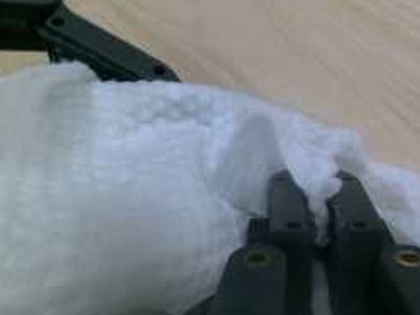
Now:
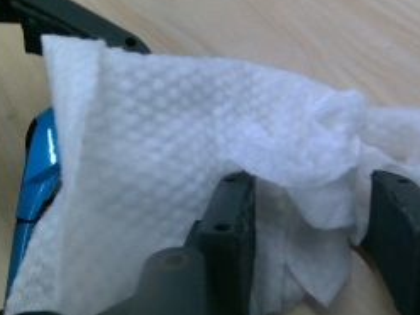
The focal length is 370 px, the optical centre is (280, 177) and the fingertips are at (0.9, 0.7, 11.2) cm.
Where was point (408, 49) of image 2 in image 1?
out of view
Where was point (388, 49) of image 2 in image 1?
out of view
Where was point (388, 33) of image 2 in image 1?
out of view
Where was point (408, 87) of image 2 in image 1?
out of view
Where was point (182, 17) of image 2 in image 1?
[210, 45]
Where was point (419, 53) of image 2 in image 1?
out of view
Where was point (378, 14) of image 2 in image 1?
out of view
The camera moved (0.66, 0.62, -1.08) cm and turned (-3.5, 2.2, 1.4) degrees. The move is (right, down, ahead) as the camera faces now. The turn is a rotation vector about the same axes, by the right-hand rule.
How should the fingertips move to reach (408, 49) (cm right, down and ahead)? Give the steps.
Match in image 1: out of view, so can't triangulate
Depth ≈ 13.7 cm
Right of the camera = (x − centre x) × depth / focal length = (408 − 280) × 13.7 / 370 = 4.7 cm
Down from the camera = (y − centre y) × depth / focal length = (49 − 177) × 13.7 / 370 = -4.7 cm
From the fingertips = (right, down, depth) − fingertips = (4.7, -4.7, 13.7) − (0.9, 0.7, 11.2) = (3.8, -5.4, 2.5) cm
Is that point where the fingertips would close? no
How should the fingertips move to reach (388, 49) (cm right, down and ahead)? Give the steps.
Match in image 1: out of view, so can't triangulate
Depth ≈ 13.9 cm
Right of the camera = (x − centre x) × depth / focal length = (388 − 280) × 13.9 / 370 = 4.1 cm
Down from the camera = (y − centre y) × depth / focal length = (49 − 177) × 13.9 / 370 = -4.8 cm
From the fingertips = (right, down, depth) − fingertips = (4.1, -4.8, 13.9) − (0.9, 0.7, 11.2) = (3.2, -5.5, 2.7) cm
Is that point where the fingertips would close? no
